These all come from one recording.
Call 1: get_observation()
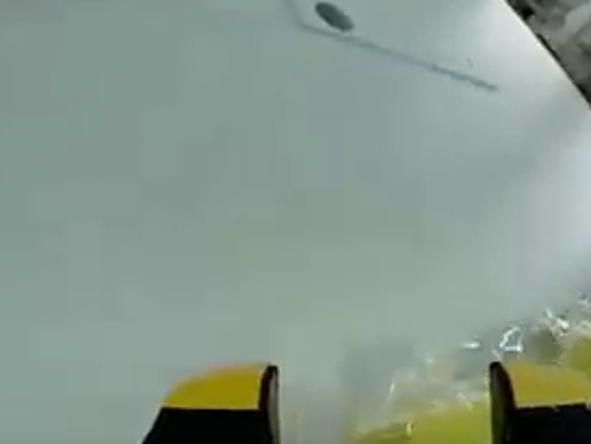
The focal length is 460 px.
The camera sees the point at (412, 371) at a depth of 21.1 centimeters.
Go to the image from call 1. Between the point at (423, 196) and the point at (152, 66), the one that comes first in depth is the point at (152, 66).
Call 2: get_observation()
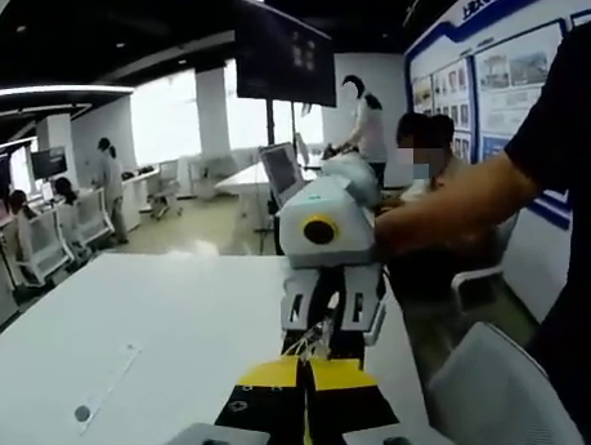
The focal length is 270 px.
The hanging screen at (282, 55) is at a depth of 81.5 centimeters.
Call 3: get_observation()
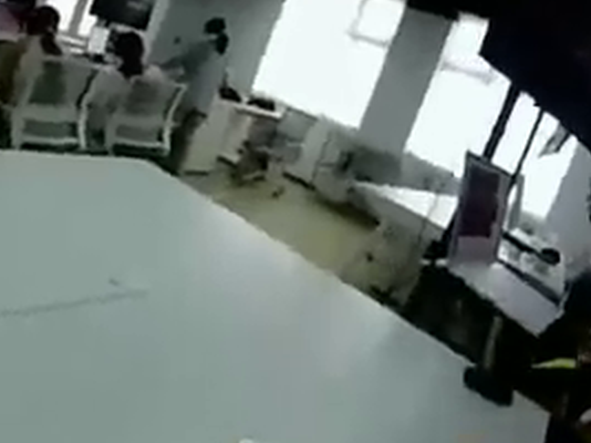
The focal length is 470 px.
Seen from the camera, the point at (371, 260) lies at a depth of 398.2 centimeters.
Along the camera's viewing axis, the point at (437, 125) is 487.2 centimeters out.
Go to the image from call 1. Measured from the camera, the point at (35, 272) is 15.2 centimeters away.
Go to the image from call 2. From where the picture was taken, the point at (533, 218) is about 132.2 centimeters away.
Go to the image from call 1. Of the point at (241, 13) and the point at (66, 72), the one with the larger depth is the point at (241, 13).
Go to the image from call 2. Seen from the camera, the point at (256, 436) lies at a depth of 5.1 centimeters.
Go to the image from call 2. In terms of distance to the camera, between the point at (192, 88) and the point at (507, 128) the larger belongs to the point at (192, 88).
